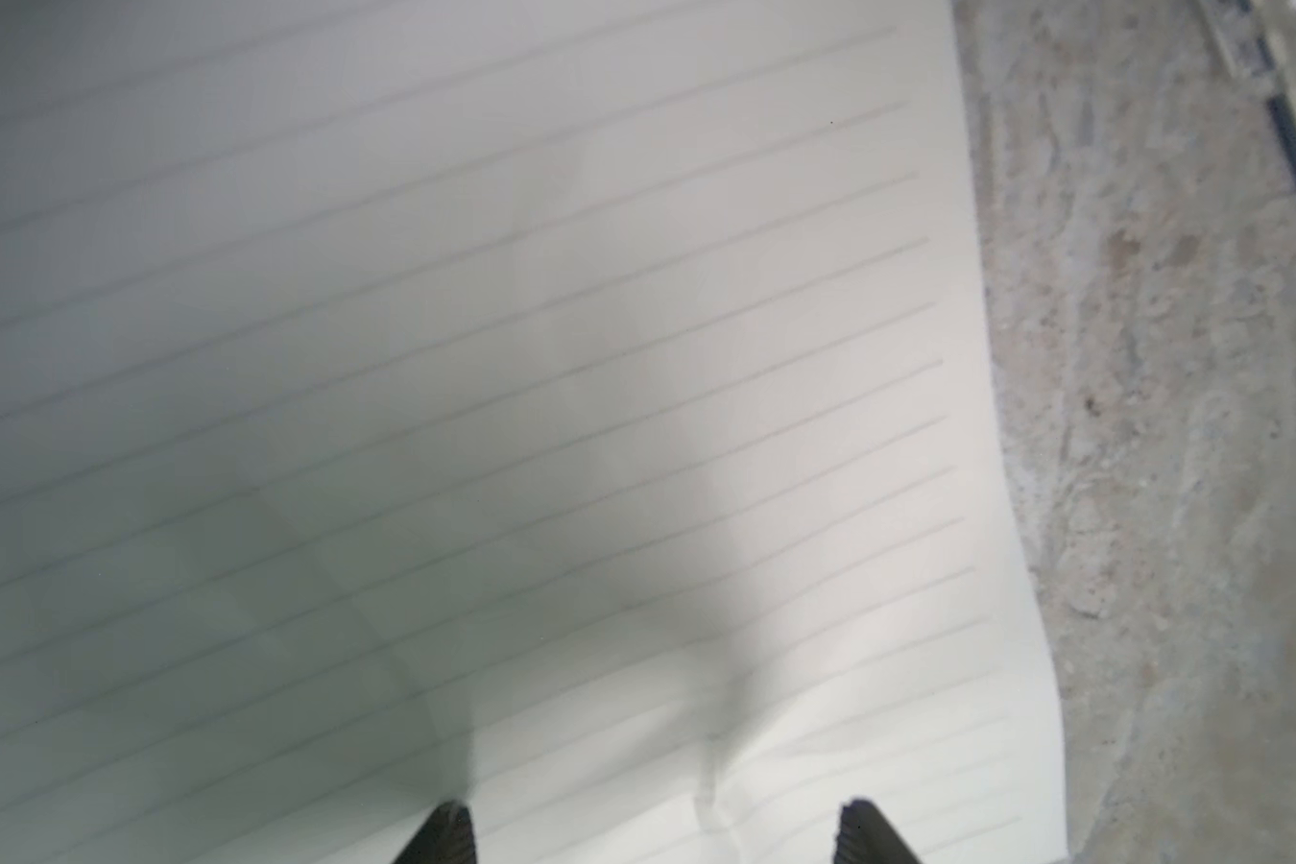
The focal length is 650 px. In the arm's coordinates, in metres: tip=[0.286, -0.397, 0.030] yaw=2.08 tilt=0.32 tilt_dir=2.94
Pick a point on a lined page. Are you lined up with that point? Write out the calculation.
Lined page: pixel (369, 393)
Spot straight below the gripper: (634, 738)
Gap right in the image ≈ -0.037 m
Gap up in the image ≈ 0.059 m
Image right, in the arm's axes = (cos(yaw), sin(yaw)) = (cos(2.08), sin(2.08)) = (-0.487, 0.873)
Image up, in the arm's axes = (-sin(yaw), cos(yaw)) = (-0.873, -0.487)
Move = gap right × image right + gap up × image up = -0.037 × (-0.487, 0.873) + 0.059 × (-0.873, -0.487) = (-0.033, -0.061) m
Goal = tip + move = (0.286, -0.397) + (-0.033, -0.061) = (0.253, -0.458) m
Distance to move = √((-0.033)² + (-0.061)²) = 0.069 m
Lined up (within 0.02 m)? 0.069 ≥ 0.02, so no
